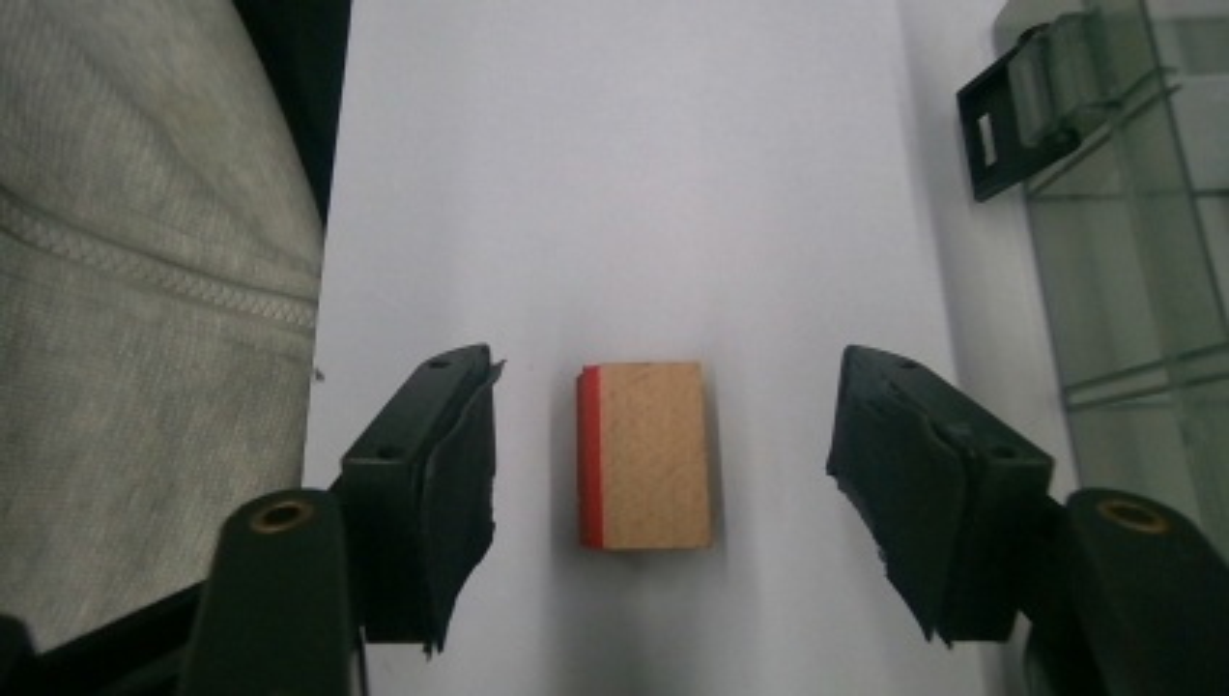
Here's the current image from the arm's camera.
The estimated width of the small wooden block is 24mm.
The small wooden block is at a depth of 119mm.
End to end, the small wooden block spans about 34mm.
